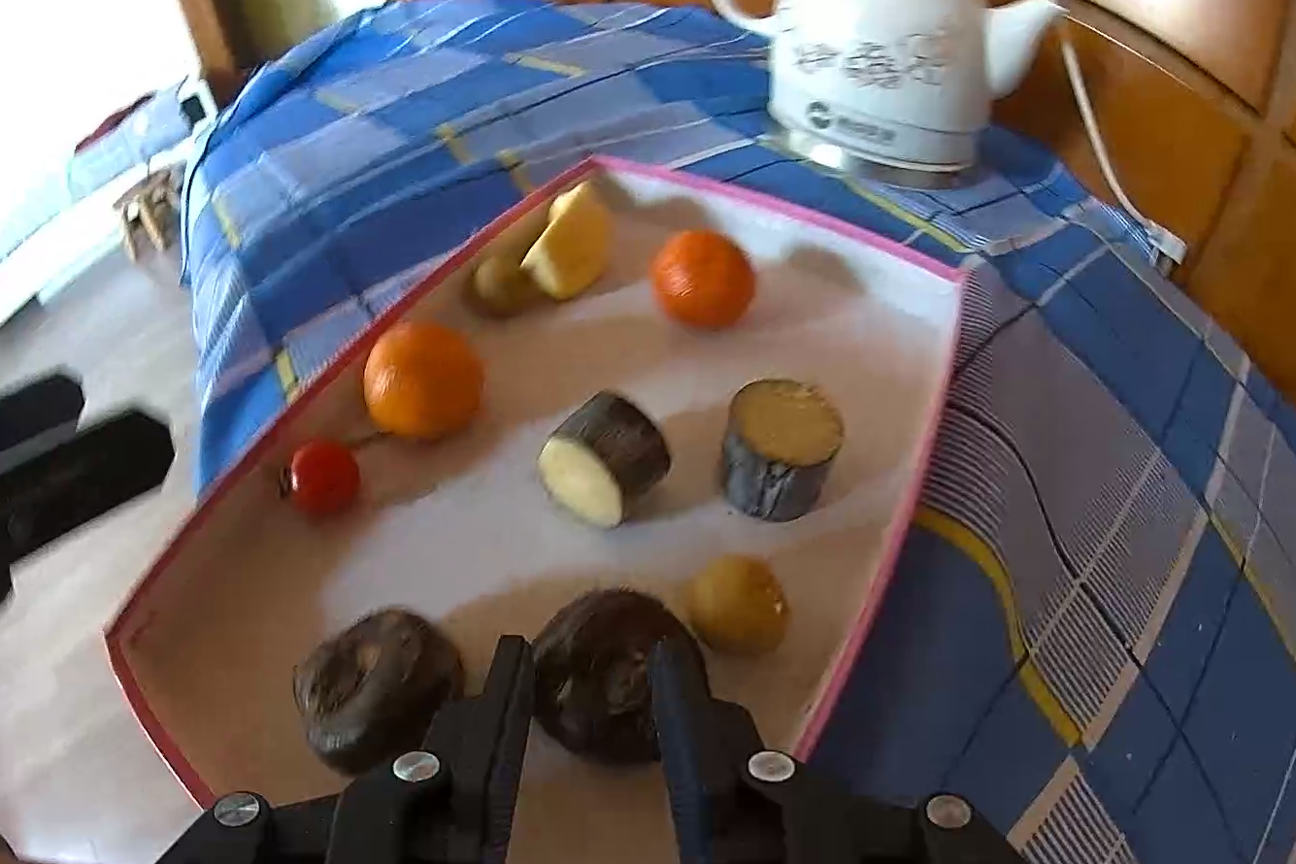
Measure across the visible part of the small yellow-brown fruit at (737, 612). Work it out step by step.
Actual size ~ 2.8 cm
Edge pixels: (716, 559), (756, 657)
Size in pixels = sqrt((756 - 716)**2 + (657 - 559)**2) = 106 px
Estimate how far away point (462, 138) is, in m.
0.338
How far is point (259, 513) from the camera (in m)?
0.185
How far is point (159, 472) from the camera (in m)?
0.097
